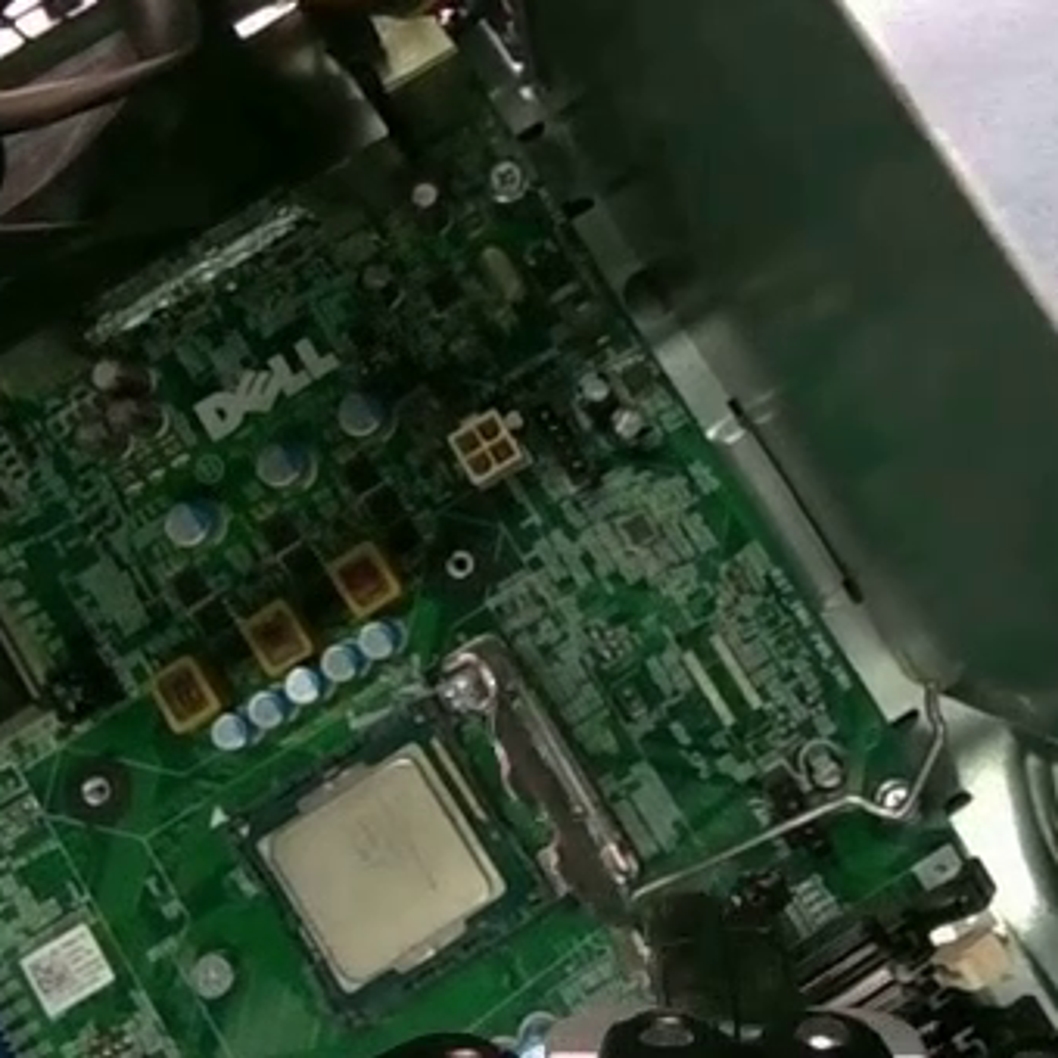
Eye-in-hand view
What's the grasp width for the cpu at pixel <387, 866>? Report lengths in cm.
It's about 3.2 centimeters across.
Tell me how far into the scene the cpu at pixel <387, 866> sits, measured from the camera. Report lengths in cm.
That's 21.1 centimeters.
